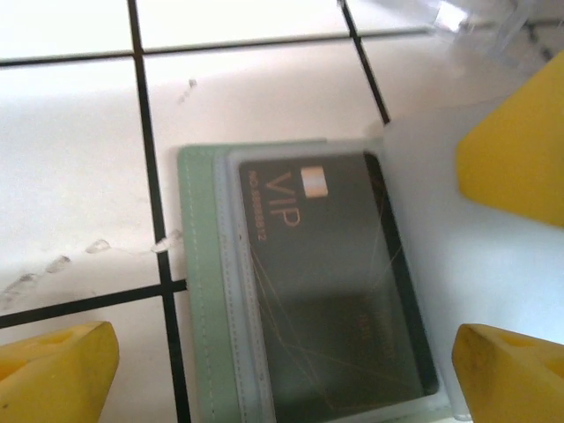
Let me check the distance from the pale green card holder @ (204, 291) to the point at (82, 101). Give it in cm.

Around 9.0 cm, point to point.

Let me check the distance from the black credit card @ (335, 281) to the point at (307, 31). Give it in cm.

Around 11.8 cm, point to point.

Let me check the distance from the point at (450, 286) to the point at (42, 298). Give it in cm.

Around 13.3 cm, point to point.

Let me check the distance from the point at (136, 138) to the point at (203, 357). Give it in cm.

Around 8.4 cm, point to point.

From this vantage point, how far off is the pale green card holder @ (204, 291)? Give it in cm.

The depth is 11.1 cm.

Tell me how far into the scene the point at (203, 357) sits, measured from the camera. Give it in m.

It's about 0.105 m away.

